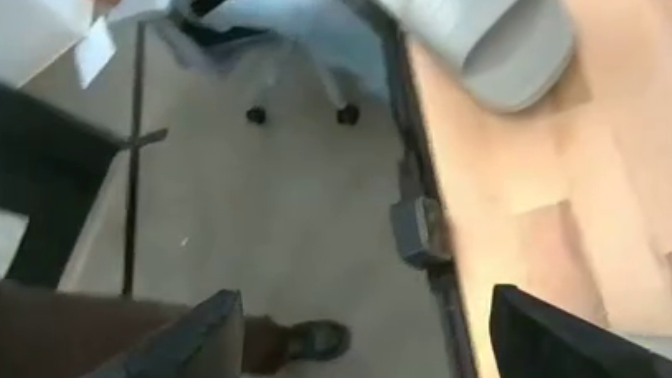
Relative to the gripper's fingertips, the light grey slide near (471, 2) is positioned 4.2 inches right, 2.6 inches up and 14.1 inches forward.
